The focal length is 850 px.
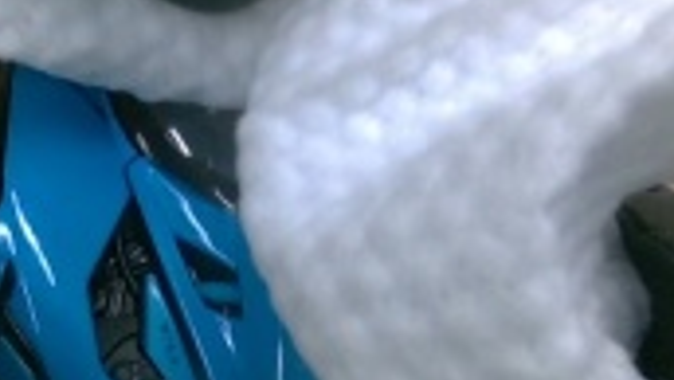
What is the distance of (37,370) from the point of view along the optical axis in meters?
0.077

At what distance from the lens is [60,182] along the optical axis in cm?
8.2

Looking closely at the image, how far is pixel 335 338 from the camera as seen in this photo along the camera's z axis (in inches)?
2.75

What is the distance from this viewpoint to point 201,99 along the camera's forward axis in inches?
3.42

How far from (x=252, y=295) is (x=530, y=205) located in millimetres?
30

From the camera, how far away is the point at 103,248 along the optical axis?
8.3 centimetres

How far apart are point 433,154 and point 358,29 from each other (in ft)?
0.042

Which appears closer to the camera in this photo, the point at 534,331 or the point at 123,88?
the point at 534,331

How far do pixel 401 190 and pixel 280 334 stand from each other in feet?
0.075

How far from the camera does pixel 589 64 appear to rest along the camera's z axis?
6.9 centimetres

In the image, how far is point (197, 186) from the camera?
0.086 metres

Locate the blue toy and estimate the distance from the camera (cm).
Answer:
(146, 342), 8.1 cm

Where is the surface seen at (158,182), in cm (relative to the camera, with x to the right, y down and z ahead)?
(-1.8, -0.1, 8.5)

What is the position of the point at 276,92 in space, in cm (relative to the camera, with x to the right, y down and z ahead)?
(-0.5, -0.8, 7.4)

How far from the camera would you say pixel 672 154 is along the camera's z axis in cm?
7.6
